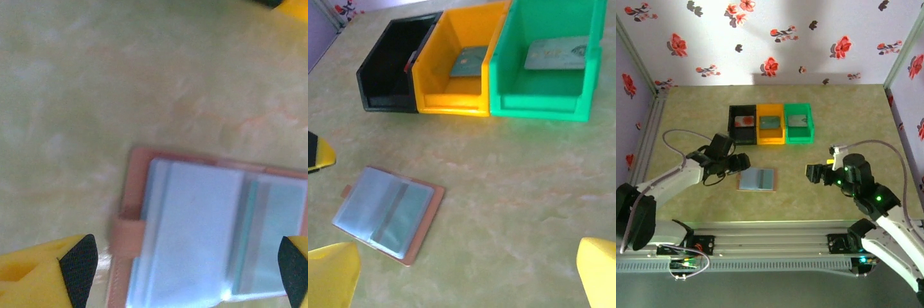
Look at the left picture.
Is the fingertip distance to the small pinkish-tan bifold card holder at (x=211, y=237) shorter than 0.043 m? No
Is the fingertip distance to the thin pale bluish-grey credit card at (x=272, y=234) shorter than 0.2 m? Yes
